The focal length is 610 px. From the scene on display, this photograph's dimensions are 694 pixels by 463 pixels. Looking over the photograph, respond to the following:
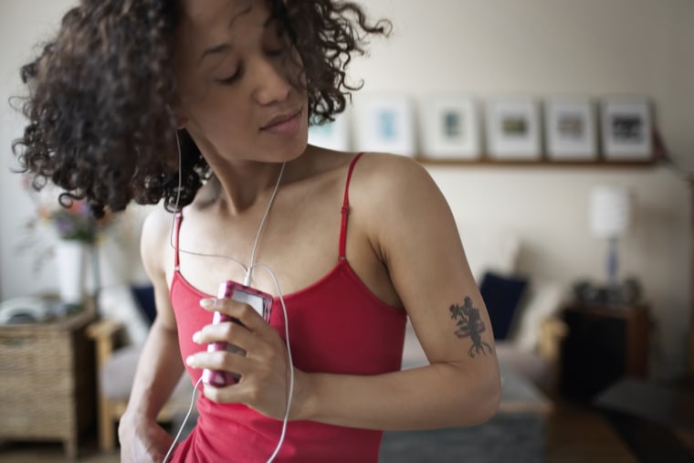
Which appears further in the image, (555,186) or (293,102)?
(555,186)

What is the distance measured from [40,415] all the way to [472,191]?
290 centimetres

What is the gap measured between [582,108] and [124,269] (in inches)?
128

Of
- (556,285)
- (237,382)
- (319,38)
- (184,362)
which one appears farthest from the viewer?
(556,285)

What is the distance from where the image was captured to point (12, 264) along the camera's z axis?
12.9ft

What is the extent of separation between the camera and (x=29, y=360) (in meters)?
2.94

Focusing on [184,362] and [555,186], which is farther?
[555,186]

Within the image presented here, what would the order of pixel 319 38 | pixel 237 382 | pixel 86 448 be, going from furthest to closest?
pixel 86 448, pixel 319 38, pixel 237 382

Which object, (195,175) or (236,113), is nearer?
(236,113)

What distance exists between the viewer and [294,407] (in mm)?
691

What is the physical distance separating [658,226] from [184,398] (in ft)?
11.1

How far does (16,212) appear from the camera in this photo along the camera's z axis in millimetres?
3902

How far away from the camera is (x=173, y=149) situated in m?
0.77

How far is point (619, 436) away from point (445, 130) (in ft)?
7.38

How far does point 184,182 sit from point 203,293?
211 mm

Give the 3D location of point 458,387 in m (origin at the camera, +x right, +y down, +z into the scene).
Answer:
(0.13, 0.19, 0.72)

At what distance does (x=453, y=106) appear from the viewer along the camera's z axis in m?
4.11

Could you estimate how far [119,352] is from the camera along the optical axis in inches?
127

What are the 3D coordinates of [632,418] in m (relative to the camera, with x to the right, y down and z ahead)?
(1.22, 0.80, 2.60)

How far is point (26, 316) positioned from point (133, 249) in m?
1.01

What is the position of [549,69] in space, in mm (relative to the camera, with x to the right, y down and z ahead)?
(1381, -1103, 4137)

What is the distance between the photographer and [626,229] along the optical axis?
3.77m

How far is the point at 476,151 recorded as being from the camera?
4113mm
